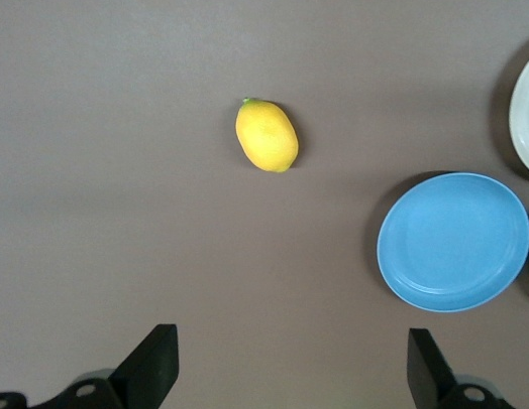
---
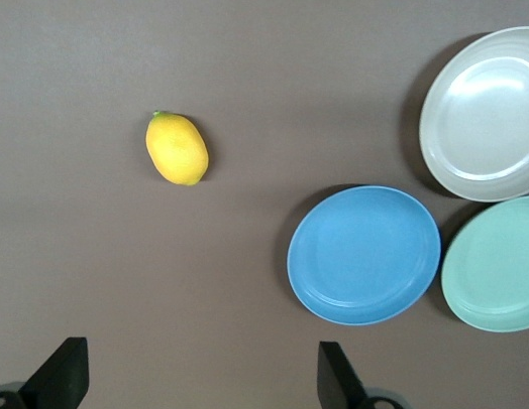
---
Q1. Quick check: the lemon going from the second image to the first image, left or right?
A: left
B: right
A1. B

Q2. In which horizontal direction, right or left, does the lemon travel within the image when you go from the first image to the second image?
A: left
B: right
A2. A

